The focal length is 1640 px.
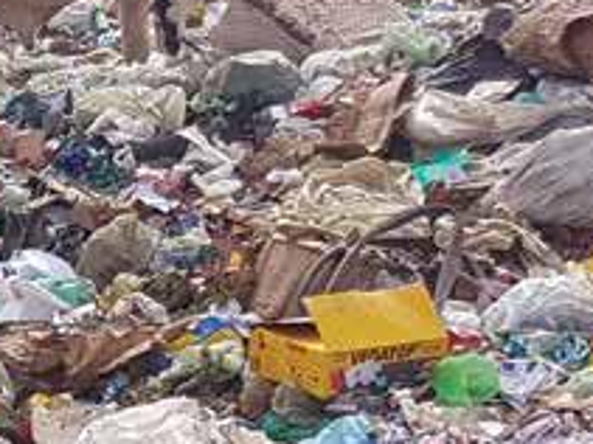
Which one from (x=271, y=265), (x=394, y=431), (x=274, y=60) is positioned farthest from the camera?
(x=274, y=60)

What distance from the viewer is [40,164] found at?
6.95m

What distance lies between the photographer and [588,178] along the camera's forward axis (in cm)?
581

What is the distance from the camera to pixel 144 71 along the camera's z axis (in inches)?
323

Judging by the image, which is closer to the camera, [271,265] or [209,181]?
[271,265]

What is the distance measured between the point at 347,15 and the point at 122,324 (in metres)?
3.85

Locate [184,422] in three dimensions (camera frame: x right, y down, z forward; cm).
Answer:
(-27, 49, 400)

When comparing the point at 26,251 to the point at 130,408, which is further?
the point at 26,251

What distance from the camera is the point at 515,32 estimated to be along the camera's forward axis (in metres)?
7.20

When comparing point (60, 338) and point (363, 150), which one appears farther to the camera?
point (363, 150)

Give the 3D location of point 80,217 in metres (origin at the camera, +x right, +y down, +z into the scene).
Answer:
(-0.82, -0.01, 6.19)

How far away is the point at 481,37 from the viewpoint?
749 cm

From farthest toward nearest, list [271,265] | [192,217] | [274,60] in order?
[274,60] → [192,217] → [271,265]

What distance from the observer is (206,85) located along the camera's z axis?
7.75 metres

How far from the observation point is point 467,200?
5.93 metres

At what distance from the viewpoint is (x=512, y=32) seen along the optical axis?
723cm

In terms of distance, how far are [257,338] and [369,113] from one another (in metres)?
2.51

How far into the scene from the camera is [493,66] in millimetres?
7347

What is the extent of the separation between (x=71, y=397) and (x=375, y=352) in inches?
35.2

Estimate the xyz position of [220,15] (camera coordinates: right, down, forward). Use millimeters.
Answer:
(-423, -1162, 9257)

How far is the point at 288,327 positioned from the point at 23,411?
30.9 inches

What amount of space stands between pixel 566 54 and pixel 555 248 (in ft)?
4.86

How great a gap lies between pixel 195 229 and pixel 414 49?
6.89 ft
